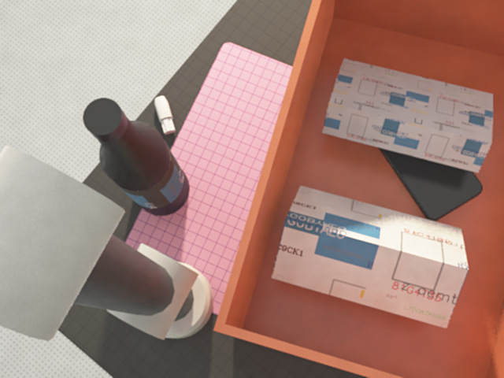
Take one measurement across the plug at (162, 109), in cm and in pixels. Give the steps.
Real span ≈ 4.3 cm
Edge pixels: (159, 96), (169, 132)
Span in pixels = √((169 − 159)² + (132 − 96)²) = 37 px
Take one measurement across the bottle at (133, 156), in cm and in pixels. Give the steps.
Real span ≈ 5.9 cm
Edge pixels: (111, 179), (158, 132)
Span in pixels = √((158 − 111)² + (179 − 132)²) = 66 px
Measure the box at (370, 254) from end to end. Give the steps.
Real span ≈ 16.5 cm
Edge pixels: (283, 229), (464, 281)
Span in pixels = √((464 − 283)² + (281 − 229)²) = 188 px
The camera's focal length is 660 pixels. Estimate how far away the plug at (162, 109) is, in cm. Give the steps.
Depth = focal length × real span ÷ span in pixels = 660 × 4.3 ÷ 37 = 76.7 cm
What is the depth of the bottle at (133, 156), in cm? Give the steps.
Depth = focal length × real span ÷ span in pixels = 660 × 5.9 ÷ 66 = 59.0 cm
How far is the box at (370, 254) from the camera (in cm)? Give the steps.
Depth = focal length × real span ÷ span in pixels = 660 × 16.5 ÷ 188 = 57.9 cm
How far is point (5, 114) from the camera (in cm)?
174.4
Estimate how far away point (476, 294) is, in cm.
66.8
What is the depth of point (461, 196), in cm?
68.5
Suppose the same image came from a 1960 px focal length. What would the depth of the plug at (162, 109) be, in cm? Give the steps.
Depth = focal length × real span ÷ span in pixels = 1960 × 4.3 ÷ 37 = 227.8 cm
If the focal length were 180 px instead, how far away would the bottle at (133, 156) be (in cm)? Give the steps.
Depth = focal length × real span ÷ span in pixels = 180 × 5.9 ÷ 66 = 16.1 cm
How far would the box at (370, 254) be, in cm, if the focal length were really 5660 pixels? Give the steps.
Depth = focal length × real span ÷ span in pixels = 5660 × 16.5 ÷ 188 = 496.8 cm
